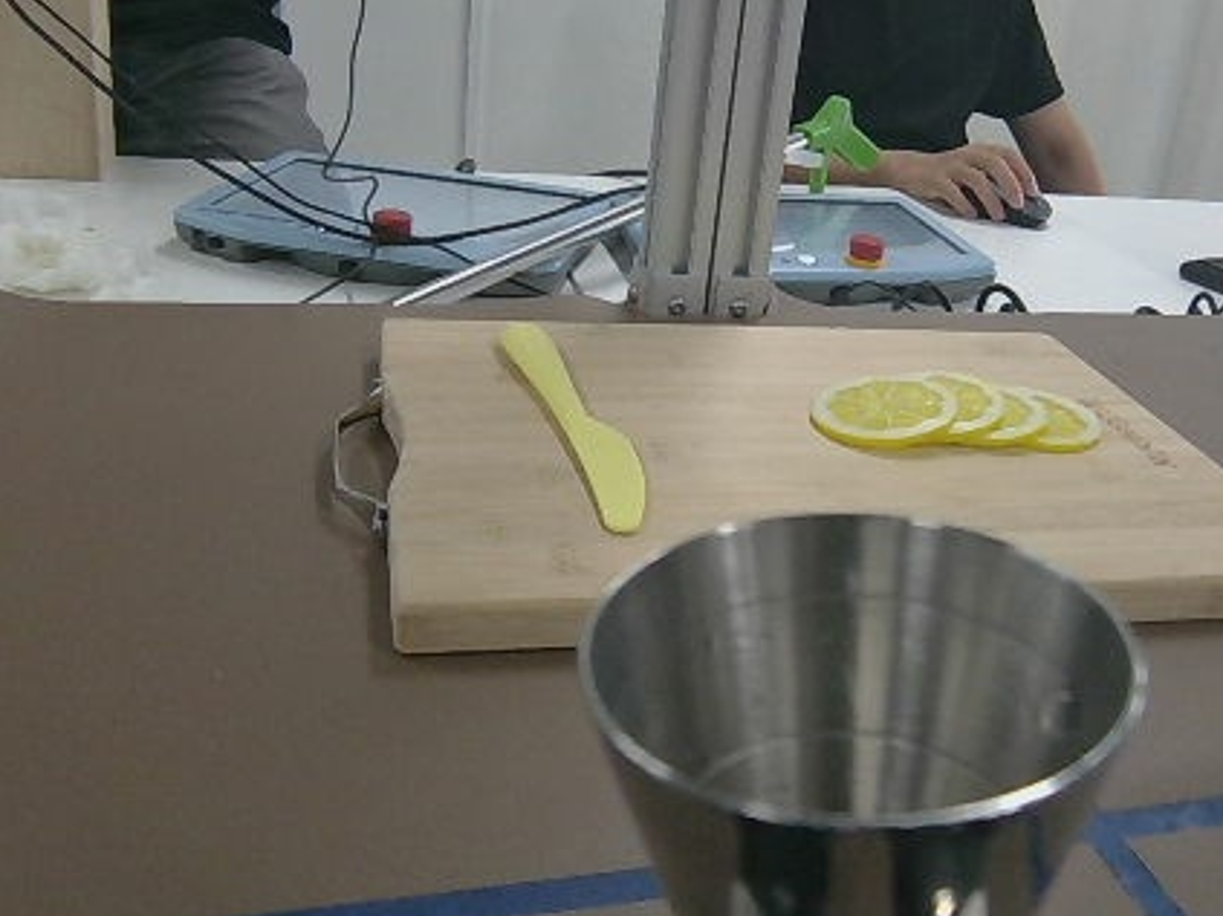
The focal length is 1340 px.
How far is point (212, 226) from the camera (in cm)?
99.2
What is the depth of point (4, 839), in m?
0.31
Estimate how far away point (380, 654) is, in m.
0.39
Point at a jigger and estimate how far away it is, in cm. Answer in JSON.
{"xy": [863, 712], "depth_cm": 17.0}
